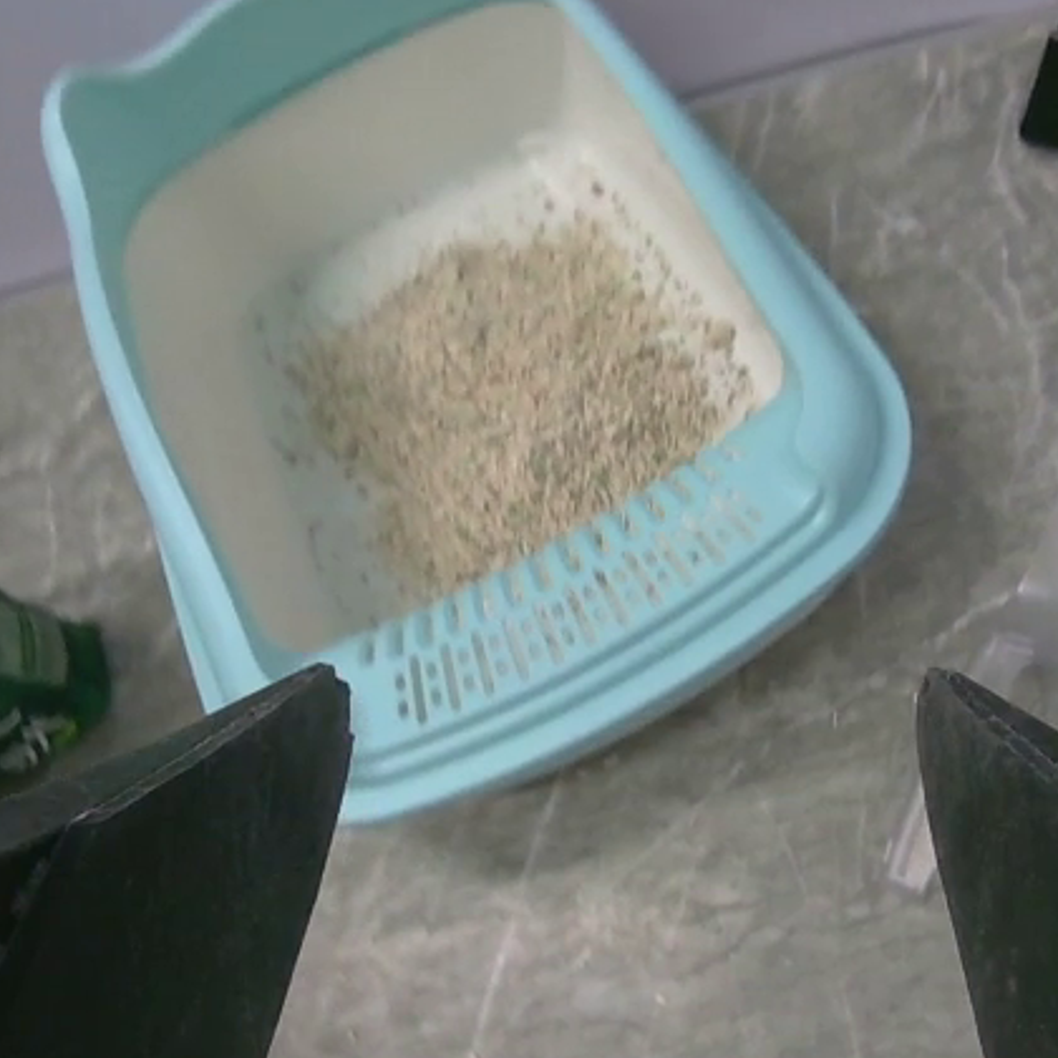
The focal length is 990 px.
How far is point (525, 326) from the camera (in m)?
0.588
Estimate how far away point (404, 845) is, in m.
0.475
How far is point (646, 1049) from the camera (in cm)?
41.1
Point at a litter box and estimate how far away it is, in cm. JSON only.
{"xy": [338, 119], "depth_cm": 62.0}
